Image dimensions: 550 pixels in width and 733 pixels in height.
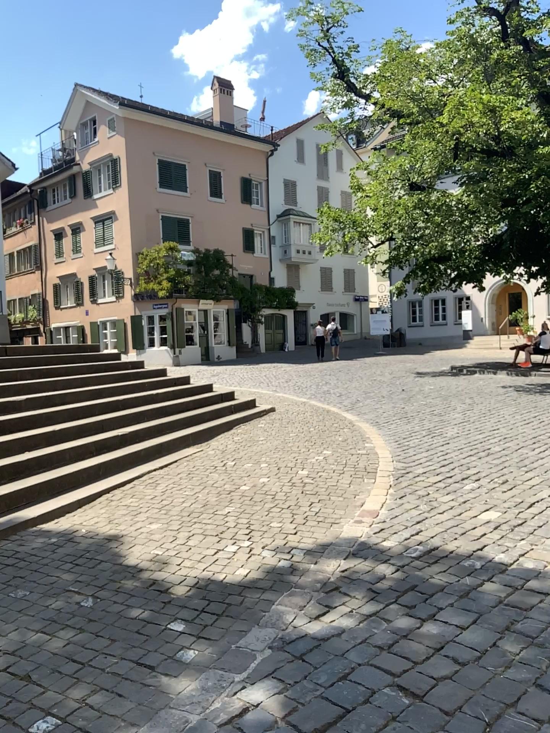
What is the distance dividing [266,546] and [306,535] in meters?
0.35

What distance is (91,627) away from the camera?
10.2ft

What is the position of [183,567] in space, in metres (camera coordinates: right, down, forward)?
(-0.59, 1.28, 3.87)

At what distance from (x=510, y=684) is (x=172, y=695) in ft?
4.59

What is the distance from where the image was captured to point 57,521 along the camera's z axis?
4684mm

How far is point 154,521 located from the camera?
4684 millimetres

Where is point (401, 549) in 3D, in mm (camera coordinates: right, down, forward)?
(826, 1227, 4055)

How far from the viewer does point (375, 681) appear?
258cm

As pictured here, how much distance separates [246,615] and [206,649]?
38 centimetres

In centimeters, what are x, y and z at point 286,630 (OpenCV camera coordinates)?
(5, 133, 306)

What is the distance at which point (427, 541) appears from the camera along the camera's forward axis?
4184 millimetres

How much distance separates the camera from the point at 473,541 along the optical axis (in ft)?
13.6

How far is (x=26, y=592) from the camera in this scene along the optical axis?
3508 mm

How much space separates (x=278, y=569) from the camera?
3807 millimetres

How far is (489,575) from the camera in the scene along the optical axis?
3551 millimetres
